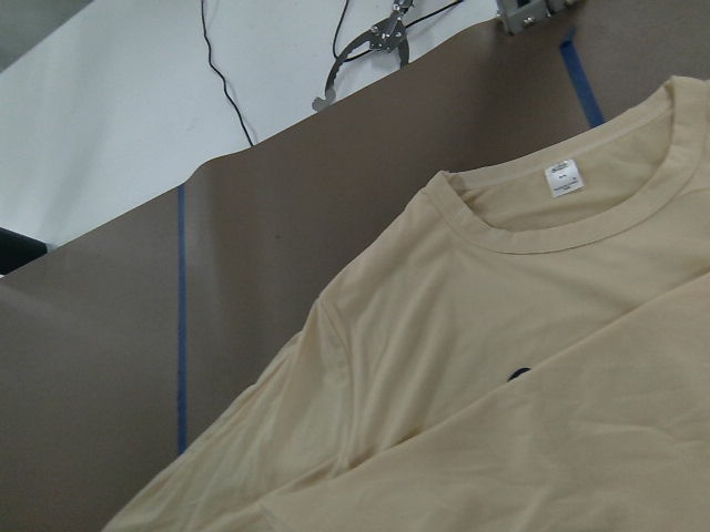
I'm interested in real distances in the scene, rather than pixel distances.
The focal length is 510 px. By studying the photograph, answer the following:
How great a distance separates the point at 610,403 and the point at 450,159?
0.212 meters

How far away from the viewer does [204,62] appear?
0.808 meters

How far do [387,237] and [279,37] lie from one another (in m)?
0.467

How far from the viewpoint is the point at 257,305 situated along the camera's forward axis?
459 millimetres

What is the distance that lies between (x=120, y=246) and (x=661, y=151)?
534mm

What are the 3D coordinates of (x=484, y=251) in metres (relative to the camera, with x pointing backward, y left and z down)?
(-0.373, -0.093, -0.010)

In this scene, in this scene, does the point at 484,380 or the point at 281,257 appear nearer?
the point at 484,380

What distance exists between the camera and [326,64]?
0.671 m

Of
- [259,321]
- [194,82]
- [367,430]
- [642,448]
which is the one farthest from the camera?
[194,82]

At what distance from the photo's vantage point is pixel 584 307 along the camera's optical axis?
329 millimetres

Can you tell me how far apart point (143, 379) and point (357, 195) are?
275mm

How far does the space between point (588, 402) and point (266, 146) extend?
372 mm

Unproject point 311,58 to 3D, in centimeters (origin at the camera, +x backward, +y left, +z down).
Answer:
(-69.0, 6.1, -27.8)

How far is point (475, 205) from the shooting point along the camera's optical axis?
1.276 feet

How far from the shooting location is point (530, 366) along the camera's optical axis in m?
0.333

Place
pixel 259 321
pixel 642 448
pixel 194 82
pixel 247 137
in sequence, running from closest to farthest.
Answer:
pixel 642 448 < pixel 259 321 < pixel 247 137 < pixel 194 82

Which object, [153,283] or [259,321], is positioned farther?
[153,283]

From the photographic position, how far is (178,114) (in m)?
0.798

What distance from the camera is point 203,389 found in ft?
1.504

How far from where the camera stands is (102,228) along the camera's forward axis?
2.012 ft

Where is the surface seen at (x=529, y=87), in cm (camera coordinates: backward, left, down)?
(-39.7, -13.4, -13.8)

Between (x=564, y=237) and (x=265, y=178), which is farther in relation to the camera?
(x=265, y=178)

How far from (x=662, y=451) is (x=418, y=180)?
0.822 feet
